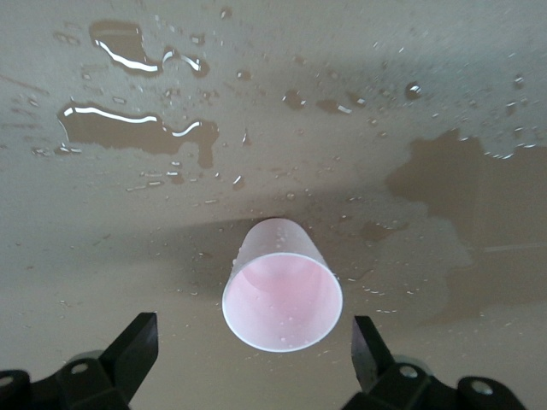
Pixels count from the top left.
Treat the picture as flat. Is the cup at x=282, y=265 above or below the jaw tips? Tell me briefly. In the picture, the cup at x=282, y=265 is above the jaw tips.
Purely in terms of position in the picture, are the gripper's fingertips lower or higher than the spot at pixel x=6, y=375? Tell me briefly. The gripper's fingertips are higher in the picture.
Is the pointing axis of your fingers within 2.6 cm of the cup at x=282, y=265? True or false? True.
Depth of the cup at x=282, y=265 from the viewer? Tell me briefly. Seen from the camera, the cup at x=282, y=265 lies at a depth of 30 cm.
